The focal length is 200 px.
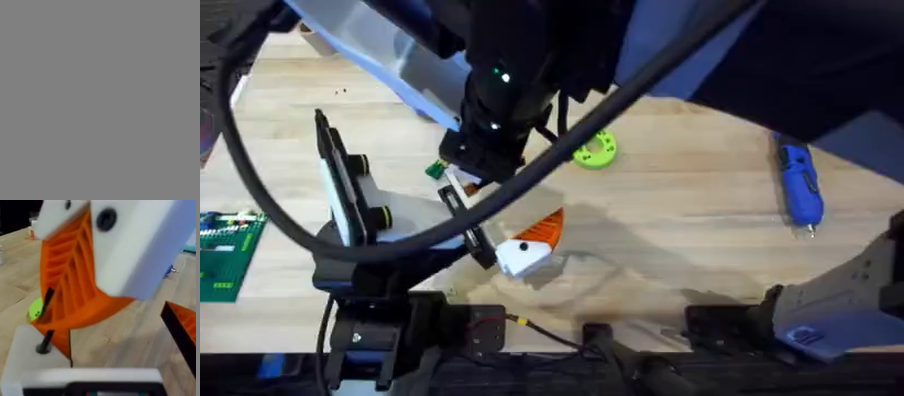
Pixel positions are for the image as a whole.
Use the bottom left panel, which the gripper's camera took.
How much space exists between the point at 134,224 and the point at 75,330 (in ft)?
1.01

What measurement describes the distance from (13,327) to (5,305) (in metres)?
0.07

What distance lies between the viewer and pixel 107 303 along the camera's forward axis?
113 millimetres

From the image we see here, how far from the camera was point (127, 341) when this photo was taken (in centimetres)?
38.6

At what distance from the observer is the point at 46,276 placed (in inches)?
6.27

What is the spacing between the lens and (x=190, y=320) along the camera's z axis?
15.1 centimetres

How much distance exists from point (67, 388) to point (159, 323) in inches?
15.24

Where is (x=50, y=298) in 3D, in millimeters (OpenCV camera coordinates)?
(-37, 1, 153)

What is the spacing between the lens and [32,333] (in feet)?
0.41

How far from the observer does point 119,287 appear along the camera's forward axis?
0.329 ft

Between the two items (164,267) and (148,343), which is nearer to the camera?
(164,267)

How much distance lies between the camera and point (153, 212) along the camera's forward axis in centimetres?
9.1

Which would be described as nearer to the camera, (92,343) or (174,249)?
(174,249)

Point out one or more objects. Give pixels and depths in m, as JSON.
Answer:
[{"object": "white holder", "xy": [25, 364], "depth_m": 0.108}]

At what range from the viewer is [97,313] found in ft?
0.39

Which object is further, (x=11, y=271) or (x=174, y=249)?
(x=11, y=271)

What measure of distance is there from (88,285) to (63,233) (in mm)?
51

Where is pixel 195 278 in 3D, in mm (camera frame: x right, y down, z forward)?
(292, -60, 649)
